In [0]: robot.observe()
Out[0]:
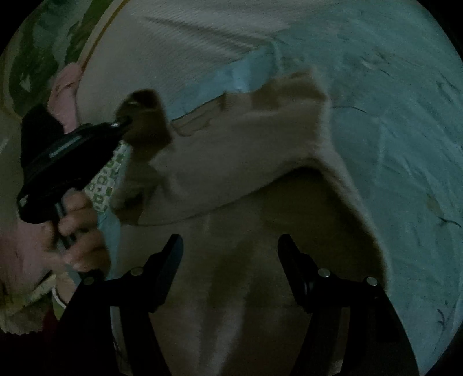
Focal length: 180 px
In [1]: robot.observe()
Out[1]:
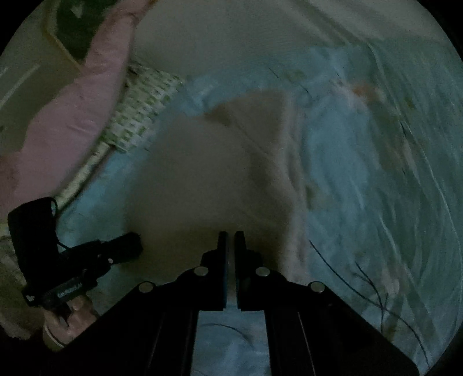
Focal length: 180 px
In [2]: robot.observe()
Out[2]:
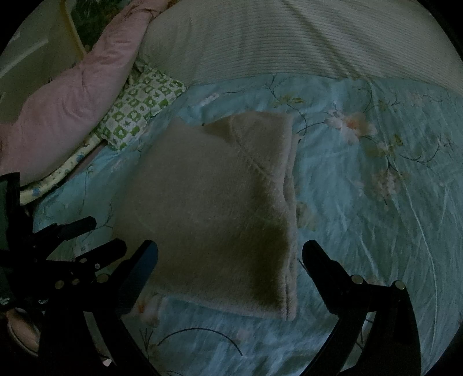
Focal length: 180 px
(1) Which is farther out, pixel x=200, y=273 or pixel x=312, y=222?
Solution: pixel x=312, y=222
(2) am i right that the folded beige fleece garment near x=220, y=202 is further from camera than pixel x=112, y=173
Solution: no
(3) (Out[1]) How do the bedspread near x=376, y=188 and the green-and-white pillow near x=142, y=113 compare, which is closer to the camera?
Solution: the bedspread
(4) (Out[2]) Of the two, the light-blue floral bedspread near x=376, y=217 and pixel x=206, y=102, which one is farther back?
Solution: pixel x=206, y=102
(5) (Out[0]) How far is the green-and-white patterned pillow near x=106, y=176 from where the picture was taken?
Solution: 57.3 cm
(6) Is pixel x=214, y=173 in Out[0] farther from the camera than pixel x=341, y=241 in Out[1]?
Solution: yes
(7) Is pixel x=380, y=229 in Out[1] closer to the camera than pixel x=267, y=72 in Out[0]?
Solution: yes
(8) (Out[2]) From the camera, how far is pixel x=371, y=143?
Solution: 21.2 cm
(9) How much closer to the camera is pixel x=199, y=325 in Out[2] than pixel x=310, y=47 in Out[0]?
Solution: 10.2 cm
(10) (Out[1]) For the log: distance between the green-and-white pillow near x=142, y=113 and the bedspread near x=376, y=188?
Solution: 64.1 cm
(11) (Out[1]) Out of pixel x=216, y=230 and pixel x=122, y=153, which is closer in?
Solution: pixel x=216, y=230
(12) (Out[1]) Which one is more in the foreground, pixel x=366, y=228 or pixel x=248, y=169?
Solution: pixel x=366, y=228
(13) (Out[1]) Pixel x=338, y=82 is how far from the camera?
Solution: 23.6 cm
